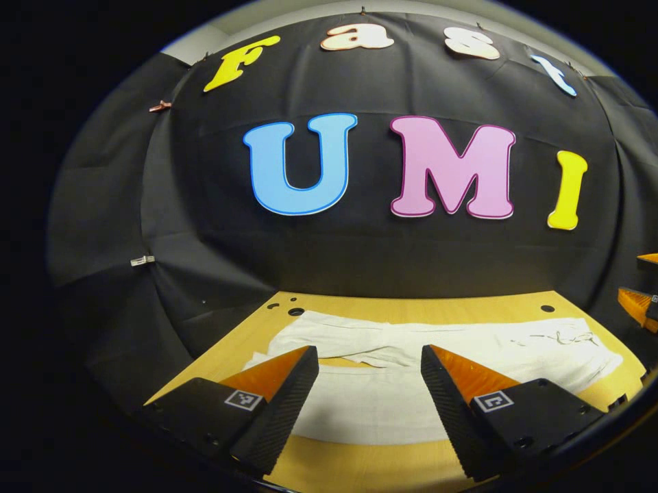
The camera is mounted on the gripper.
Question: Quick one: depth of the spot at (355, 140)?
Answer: 48.4 centimeters

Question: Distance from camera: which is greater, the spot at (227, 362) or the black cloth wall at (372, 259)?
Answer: the black cloth wall at (372, 259)

